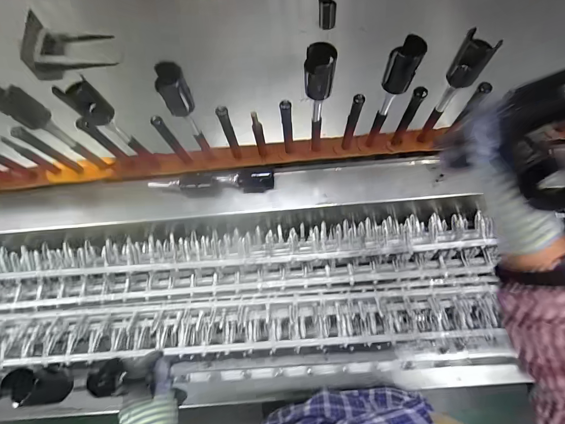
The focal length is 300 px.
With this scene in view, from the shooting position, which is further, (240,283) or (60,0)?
(60,0)

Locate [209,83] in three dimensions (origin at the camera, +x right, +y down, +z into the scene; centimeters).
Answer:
(-26.0, -45.9, 108.5)

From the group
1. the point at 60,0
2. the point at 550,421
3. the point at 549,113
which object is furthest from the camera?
the point at 60,0

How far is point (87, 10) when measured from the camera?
3.005 feet

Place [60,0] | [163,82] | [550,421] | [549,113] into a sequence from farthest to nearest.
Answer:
[60,0]
[549,113]
[163,82]
[550,421]

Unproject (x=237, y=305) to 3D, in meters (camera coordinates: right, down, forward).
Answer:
(-0.090, 0.188, 0.617)

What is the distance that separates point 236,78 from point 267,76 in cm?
11.3

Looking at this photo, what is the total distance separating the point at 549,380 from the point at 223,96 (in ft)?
3.65

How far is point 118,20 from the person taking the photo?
93.1 cm

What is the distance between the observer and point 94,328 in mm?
633

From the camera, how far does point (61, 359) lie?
1.981 feet

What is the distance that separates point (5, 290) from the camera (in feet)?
2.17

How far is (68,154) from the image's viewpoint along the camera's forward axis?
0.56 metres

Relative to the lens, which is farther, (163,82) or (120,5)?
(120,5)

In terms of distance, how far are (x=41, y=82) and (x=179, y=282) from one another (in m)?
0.60

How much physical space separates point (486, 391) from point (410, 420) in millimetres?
913

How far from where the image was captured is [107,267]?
24.16 inches

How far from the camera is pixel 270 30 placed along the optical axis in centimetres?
95.2

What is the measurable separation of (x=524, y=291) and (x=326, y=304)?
0.35 m

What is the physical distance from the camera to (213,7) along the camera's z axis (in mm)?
929

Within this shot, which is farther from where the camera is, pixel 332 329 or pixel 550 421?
pixel 332 329

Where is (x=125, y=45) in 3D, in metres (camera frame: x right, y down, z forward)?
(-0.497, -0.530, 0.974)

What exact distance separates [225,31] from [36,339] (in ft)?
3.17
